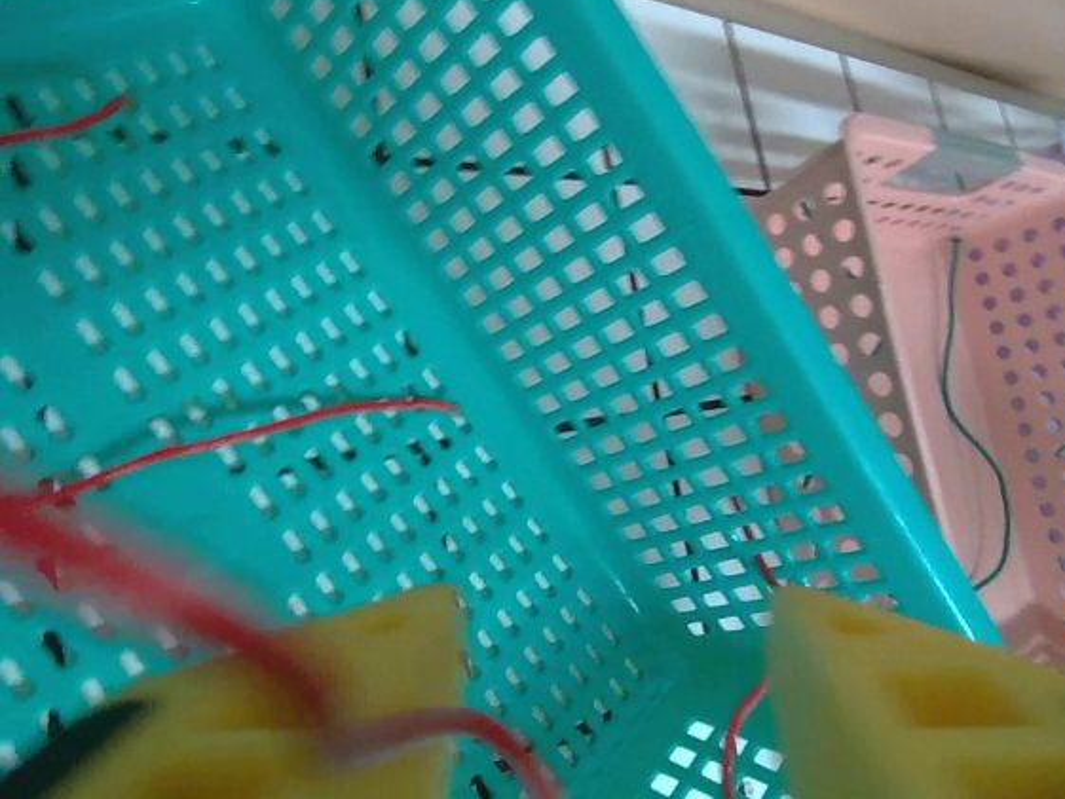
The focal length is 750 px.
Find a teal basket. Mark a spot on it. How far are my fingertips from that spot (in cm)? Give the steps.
Where the fingertips would meet: pixel (615, 621), depth: about 9.4 cm
Teal basket: pixel (407, 167), depth: about 23.2 cm
Forward = object depth - fingertip depth = 23.2 - 9.4 = 13.8 cm
Right of the fingertips: about -6.2 cm
Down from the fingertips: about -9.0 cm
Total distance = sqrt(forward^2 + right^2 + down^2) = sqrt(13.8^2 + (-6.2)^2 + (-9.0)^2) = 17.6 cm
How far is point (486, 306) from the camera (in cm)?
23.9
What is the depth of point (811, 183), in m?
0.291
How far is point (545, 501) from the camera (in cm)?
25.6
